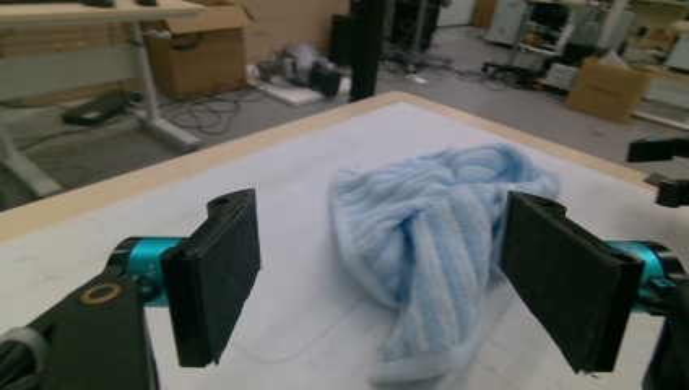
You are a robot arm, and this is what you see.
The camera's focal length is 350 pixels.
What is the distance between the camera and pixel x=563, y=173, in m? 0.451 meters, roughly.
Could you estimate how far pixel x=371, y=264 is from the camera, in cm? Close to 23.5 centimeters.
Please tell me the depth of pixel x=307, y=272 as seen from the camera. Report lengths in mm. 272 millimeters.
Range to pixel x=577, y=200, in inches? I'd estimate 15.9 inches.
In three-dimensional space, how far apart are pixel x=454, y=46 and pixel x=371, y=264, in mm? approx 4322 millimeters
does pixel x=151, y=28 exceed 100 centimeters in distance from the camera Yes
